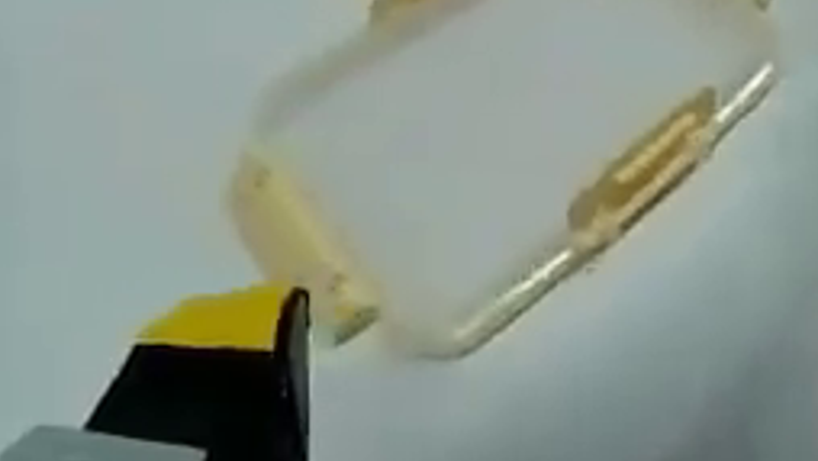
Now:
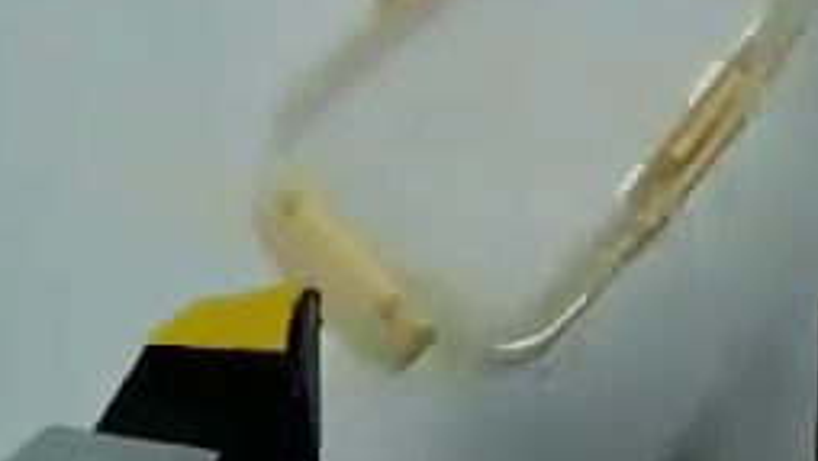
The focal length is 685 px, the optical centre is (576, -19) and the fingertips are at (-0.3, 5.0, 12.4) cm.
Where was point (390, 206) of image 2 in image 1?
[353, 196]
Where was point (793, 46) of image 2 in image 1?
[755, 103]
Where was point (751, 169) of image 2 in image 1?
[701, 207]
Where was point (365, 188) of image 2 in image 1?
[333, 178]
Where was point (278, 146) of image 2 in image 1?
[256, 135]
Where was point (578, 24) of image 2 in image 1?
[551, 58]
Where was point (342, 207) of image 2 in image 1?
[309, 192]
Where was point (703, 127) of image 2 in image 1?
[652, 161]
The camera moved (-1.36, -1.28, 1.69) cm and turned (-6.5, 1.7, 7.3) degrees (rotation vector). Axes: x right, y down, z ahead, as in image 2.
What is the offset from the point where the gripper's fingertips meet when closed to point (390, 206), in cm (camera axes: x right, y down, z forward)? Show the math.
Match in image 1: (353, 196)
Lens distortion: significant, but it mostly cancels in the depth
Without the rotation = (353, 196) rotated by (6.5, -1.7, -7.3) degrees = (361, 142)
Disparity in y = 142 - 206 = -64 px
Pixels from centre = 142 - (-19) = 161 px
Depth = (focal length · move down - pixels from centre · move ahead) / disparity = (685 · (-1.28) - 161 · 1.69) / (-64) = (-876.8 - 272.09) / (-64) = -1148.89 / (-64) = 18.0 cm
Right of the camera ≈ -5.2 cm
Down from the camera ≈ 6.3 cm
From the fingertips = (right, down, depth) - fingertips = (-5.2, 6.3, 18.0) - (-0.3, 5.0, 12.4) = (-4.9, 1.3, 5.6) cm
Is that point where the fingertips would close? no
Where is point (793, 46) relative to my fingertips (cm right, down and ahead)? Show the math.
Match in image 1: (755, 103)
Lens distortion: small
Without the rotation = (755, 103) rotated by (6.5, -1.7, -7.3) degrees = (740, 2)
Disparity in x = 740 - 793 = -53 px
Pixels from centre = 740 - 576 = 164 px
Depth = (focal length · move right - pixels from centre · move ahead) / disparity = (685 · (-1.36) - 164 · 1.69) / (-53) = (-931.6 - 277.16) / (-53) = -1208.76 / (-53) = 22.8 cm
Right of the camera ≈ 7.5 cm
Down from the camera ≈ 2.3 cm
From the fingertips = (right, down, depth) - fingertips = (7.5, 2.3, 22.8) - (-0.3, 5.0, 12.4) = (7.8, -2.7, 10.4) cm
Is that point where the fingertips would close? no
